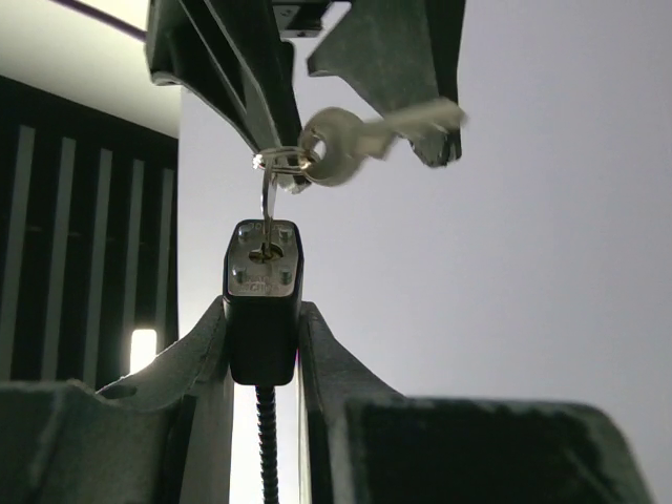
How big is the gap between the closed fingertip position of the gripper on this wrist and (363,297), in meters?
0.625

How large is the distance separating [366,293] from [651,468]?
42.1 centimetres

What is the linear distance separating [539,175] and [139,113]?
2900 mm

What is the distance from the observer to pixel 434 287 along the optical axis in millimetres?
702

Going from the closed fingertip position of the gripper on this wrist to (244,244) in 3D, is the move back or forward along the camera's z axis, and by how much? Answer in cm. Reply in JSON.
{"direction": "back", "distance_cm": 3.3}

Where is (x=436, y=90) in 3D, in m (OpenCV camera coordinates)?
(0.032, -0.052, 0.150)

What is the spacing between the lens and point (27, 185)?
2.928m

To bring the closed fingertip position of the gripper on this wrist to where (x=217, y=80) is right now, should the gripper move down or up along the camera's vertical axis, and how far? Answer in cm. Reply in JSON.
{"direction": "up", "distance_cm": 8.0}

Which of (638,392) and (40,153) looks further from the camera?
(40,153)

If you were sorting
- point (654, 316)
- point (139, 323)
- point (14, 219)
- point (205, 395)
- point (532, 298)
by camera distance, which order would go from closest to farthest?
point (205, 395) < point (654, 316) < point (532, 298) < point (14, 219) < point (139, 323)

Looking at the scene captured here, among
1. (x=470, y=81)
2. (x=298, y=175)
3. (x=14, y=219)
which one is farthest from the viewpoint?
(x=14, y=219)

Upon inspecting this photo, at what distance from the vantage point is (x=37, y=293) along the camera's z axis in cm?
300.3

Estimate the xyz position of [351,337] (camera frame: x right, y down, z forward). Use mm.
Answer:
(24, 146, 781)

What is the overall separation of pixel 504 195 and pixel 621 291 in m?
0.185

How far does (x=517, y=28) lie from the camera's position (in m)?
0.665

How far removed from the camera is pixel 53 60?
2344 mm

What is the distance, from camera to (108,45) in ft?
7.466

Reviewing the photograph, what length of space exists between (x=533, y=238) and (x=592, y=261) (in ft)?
0.242

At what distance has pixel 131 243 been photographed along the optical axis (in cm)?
348.8

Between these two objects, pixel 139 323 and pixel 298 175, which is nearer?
pixel 298 175

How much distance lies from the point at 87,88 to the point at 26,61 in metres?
0.343

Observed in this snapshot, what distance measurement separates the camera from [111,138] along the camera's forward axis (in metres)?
3.242

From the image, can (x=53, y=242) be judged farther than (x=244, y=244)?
Yes

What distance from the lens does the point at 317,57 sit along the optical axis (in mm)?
213

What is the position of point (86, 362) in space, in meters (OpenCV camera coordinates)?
(-1.989, 0.886, 3.422)

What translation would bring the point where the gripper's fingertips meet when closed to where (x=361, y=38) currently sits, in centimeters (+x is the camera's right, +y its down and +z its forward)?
(3.1, -10.3, 3.2)

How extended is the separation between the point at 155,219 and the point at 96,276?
64.1 centimetres
